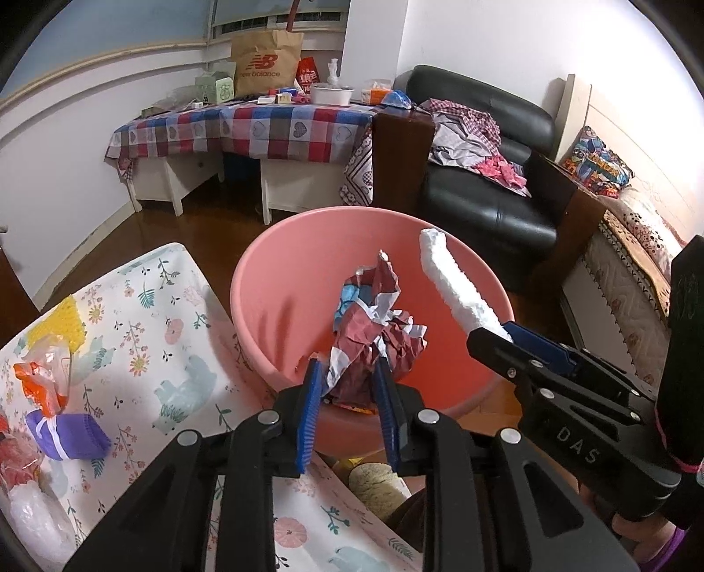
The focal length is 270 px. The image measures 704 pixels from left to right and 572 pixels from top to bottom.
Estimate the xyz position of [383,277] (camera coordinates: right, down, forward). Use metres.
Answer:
(0.016, -0.010, 0.134)

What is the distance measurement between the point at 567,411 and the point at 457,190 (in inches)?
34.04

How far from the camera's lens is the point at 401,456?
0.066 meters

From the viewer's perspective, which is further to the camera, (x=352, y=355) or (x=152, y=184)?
(x=152, y=184)

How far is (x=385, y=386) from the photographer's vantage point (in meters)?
0.097

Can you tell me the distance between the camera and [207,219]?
113.8cm

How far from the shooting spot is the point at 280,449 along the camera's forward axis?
0.068m

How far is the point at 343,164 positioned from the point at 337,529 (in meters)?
0.946

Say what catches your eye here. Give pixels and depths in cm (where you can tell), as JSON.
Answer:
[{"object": "pink bucket", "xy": [281, 264], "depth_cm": 24.4}, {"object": "orange bag", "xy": [42, 383]}, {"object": "crumpled red-and-white wrapper", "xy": [374, 334], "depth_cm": 12.8}, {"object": "purple packet", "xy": [65, 433]}, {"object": "flowered tablecloth", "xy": [167, 334], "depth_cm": 18.4}]

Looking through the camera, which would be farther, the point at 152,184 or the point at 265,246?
the point at 152,184

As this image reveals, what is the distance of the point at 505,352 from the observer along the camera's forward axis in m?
0.124

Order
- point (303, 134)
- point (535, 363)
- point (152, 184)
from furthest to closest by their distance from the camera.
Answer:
point (152, 184)
point (303, 134)
point (535, 363)

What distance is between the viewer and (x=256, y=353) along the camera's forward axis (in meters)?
0.141

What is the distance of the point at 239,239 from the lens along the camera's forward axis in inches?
41.66

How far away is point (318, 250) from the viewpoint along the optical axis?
27.9 centimetres

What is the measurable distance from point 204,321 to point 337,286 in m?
0.167

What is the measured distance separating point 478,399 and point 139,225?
1.583 m

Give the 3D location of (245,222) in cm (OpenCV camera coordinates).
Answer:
(-47.8, -34.5, 114.0)
